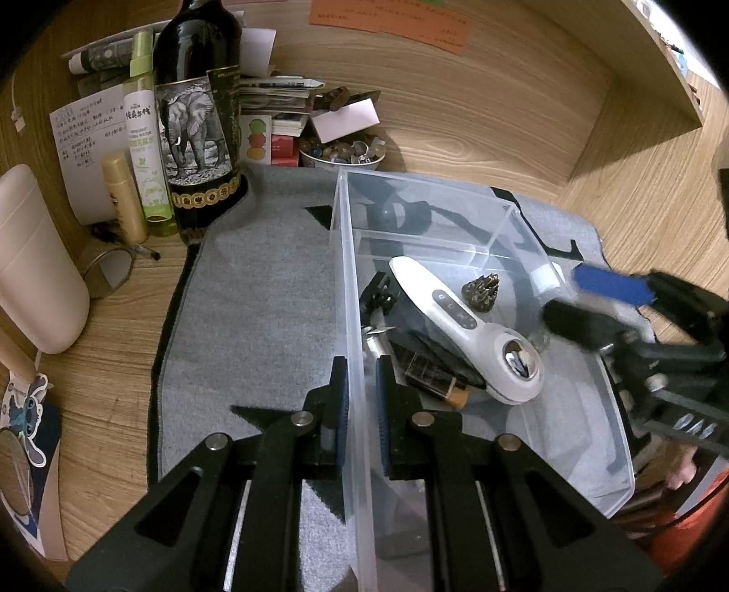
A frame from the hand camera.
Find the depth of the spot at (160, 170). Give it in centimetres. Reply in plain English.

From where the picture was taken, the spot at (160, 170) is about 18.5 cm away.

how far is the spot at (160, 170) from the spot at (285, 351) in real life
Give it in centimetres. Reply in plain English.

The Euclidean distance from the spot at (285, 351) to the spot at (160, 170) measures 20.0 cm.

is the spot at (193, 269) further away than 30 cm from cam

nope

What is the true 3D distance from the spot at (133, 276) to the spot at (587, 390)? Give it in centimetres. Reply in plain English.

The estimated distance from the spot at (587, 390) to the spot at (133, 276) is 45.1 cm.

